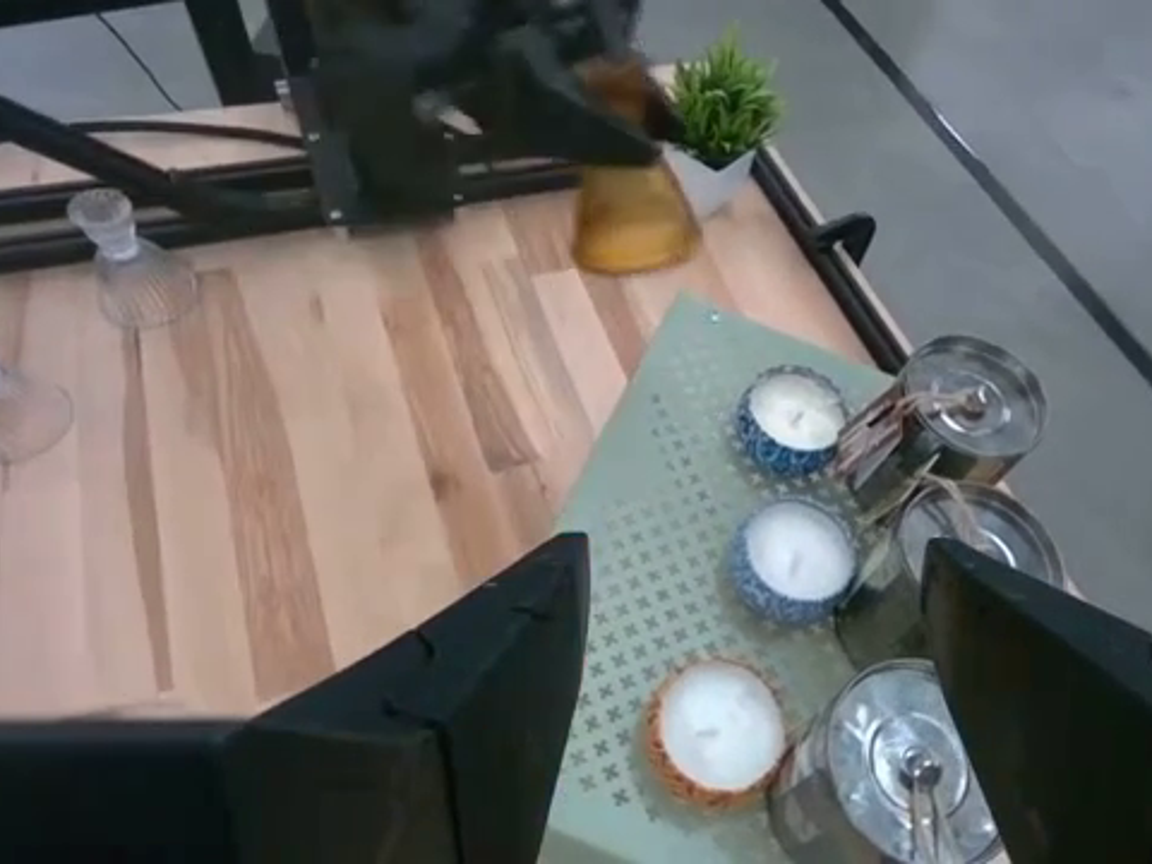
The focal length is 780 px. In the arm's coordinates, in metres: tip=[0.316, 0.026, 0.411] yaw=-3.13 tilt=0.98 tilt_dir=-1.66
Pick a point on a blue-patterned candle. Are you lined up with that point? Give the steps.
Blue-patterned candle: pixel (793, 411)
Spot straight below the gripper: below the image
Offset right in the image: about 0.086 m
Offset up in the image: about 0.213 m
Image right, in the arm's axes = (cos(yaw), sin(yaw)) = (cos(-3.13), sin(-3.13)) = (-1.000, -0.012)
Image up, in the arm's axes = (-sin(yaw), cos(yaw)) = (0.012, -1.000)
Move = offset right * image right + offset up * image up = 0.086 * (-1.000, -0.012) + 0.213 * (0.012, -1.000) = (-0.083, -0.214) m
Target = tip + move = (0.316, 0.026) + (-0.083, -0.214) = (0.233, -0.188) m
Length of the move = sqrt((-0.083)^2 + (-0.214)^2) = 0.230 m
Lined up (within 0.02 m)? 0.230 >= 0.02, so no
